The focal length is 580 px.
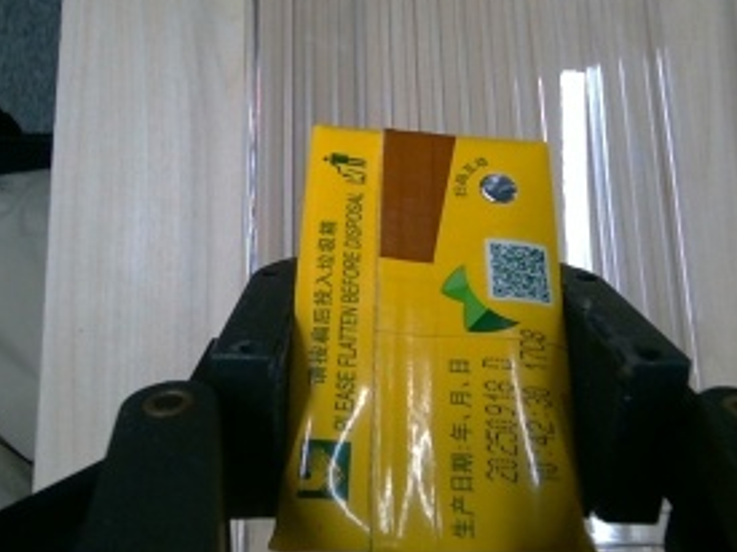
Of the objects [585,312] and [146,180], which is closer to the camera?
[585,312]

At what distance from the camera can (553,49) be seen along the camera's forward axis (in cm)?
23.7

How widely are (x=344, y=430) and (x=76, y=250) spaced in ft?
0.599

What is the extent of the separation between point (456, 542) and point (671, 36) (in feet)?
0.811

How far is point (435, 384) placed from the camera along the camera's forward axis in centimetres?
7.0

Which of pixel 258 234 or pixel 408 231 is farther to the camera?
pixel 258 234

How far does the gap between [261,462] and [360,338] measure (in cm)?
1.8

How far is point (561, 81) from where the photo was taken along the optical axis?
235 mm

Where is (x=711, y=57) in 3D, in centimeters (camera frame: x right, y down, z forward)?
(14.2, -9.1, 23.9)

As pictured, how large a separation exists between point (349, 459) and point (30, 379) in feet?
0.925

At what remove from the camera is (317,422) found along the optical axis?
0.071 metres

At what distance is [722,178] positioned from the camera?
23.1 cm

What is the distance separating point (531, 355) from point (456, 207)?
22 millimetres

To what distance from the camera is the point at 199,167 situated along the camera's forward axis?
0.728 ft

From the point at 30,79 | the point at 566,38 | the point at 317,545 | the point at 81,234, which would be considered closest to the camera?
the point at 317,545

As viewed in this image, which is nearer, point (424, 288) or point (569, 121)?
point (424, 288)

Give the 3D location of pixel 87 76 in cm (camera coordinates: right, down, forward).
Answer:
(-11.1, -7.9, 22.6)

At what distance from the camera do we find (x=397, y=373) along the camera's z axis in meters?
0.070

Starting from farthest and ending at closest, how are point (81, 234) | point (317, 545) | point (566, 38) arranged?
point (566, 38) → point (81, 234) → point (317, 545)

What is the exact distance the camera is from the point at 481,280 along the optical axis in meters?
0.075

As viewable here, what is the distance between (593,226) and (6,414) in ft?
0.971

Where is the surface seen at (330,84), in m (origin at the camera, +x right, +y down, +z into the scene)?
(-0.015, -0.077, 0.231)

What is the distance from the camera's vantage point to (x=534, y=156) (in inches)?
3.25
